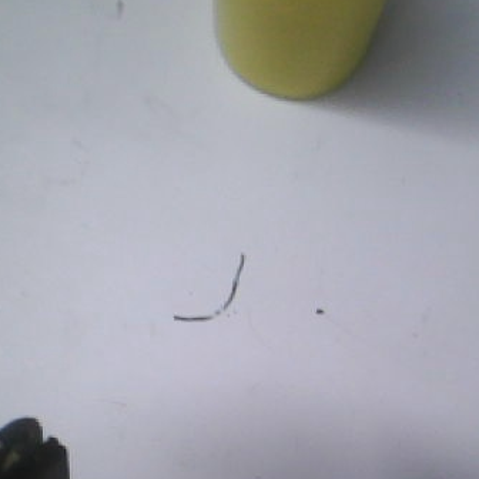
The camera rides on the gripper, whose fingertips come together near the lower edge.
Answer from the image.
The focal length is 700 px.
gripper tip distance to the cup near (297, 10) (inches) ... 6.2
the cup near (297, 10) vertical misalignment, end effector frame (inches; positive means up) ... 2.8
